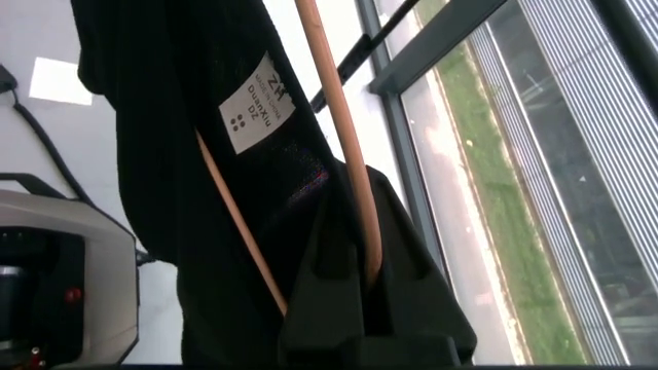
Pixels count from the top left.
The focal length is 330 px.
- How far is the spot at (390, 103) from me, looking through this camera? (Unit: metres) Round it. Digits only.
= 1.37
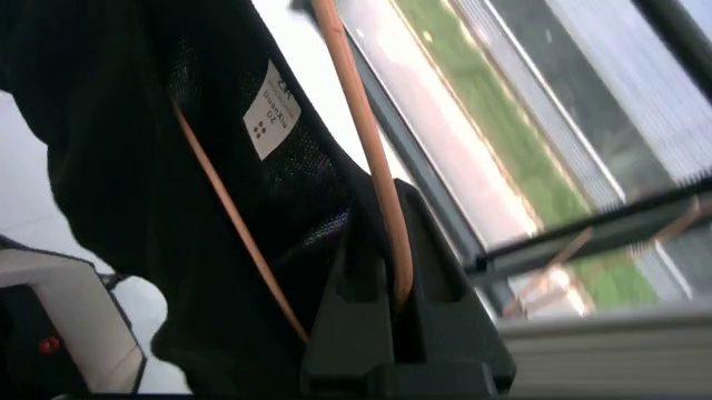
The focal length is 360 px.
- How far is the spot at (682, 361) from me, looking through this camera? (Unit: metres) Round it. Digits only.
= 0.91
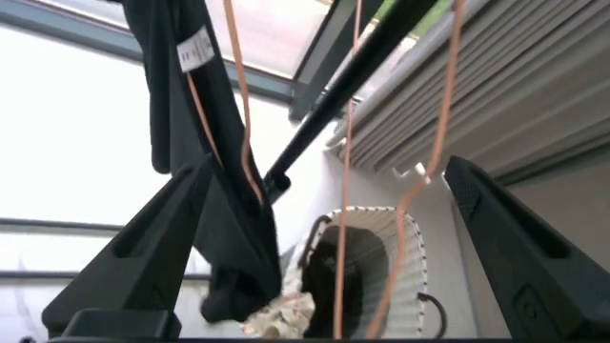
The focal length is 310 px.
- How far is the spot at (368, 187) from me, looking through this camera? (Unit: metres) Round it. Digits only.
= 1.43
